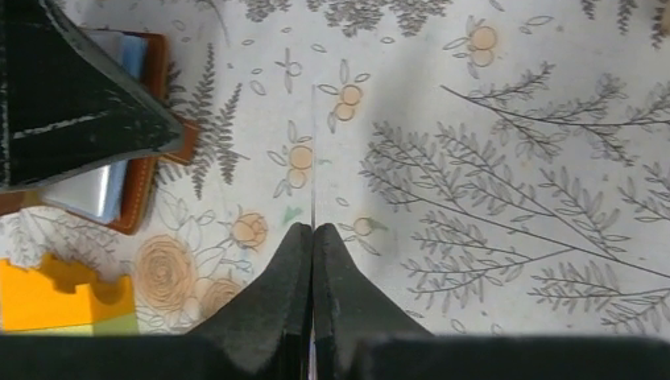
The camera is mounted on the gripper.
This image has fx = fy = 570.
Find out if the spot at pixel (x=525, y=100) is farther than 15 cm from the camera
Yep
Please compare the spot at pixel (x=132, y=71) and the spot at pixel (x=648, y=215) and say which is nearer to the camera.
The spot at pixel (x=648, y=215)
what is distance between the spot at pixel (x=132, y=71) and the spot at pixel (x=551, y=257)
Give it in cm.
Approximately 21.0 cm
Please report the distance between the lens and the spot at pixel (x=551, y=257). Give it in cm.
Approximately 22.4 cm
Could you estimate how far the spot at pixel (x=553, y=1) is from the camera? Give it in cm.
Approximately 22.2 cm
Is the spot at pixel (x=521, y=248) more distant from the camera than 40 cm?
Nope
Find the depth of the spot at pixel (x=449, y=286). Give it in cm.
Approximately 23.9 cm
